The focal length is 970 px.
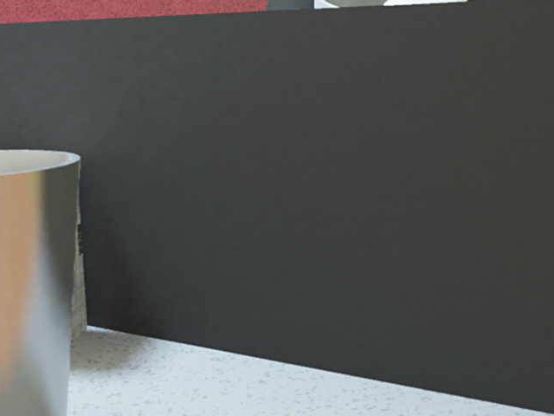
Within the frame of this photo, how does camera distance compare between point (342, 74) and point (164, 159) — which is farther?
point (164, 159)

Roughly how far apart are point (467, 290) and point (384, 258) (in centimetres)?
4.1

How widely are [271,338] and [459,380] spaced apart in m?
0.099

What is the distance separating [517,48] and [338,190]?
0.343 feet

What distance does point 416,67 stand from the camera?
413 mm

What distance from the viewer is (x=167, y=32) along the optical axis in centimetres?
48.4

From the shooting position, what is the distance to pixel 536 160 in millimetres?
391

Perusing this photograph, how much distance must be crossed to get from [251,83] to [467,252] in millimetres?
131

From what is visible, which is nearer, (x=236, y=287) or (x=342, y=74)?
(x=342, y=74)

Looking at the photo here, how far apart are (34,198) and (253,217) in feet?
0.507

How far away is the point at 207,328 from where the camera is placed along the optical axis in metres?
0.501

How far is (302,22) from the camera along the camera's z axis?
0.441m

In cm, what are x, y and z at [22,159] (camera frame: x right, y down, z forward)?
(-10.5, -2.0, 40.0)

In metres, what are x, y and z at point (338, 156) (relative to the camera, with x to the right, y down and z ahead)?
(0.028, -0.023, 0.441)

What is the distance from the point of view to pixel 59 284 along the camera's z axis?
0.357 metres

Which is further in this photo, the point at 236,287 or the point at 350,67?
the point at 236,287

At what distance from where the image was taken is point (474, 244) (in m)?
0.411

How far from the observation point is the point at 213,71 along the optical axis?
0.473m

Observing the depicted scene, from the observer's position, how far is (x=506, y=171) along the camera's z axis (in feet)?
1.307

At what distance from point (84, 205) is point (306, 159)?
14.9cm

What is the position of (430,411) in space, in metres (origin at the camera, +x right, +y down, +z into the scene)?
(0.065, 0.086, 0.411)
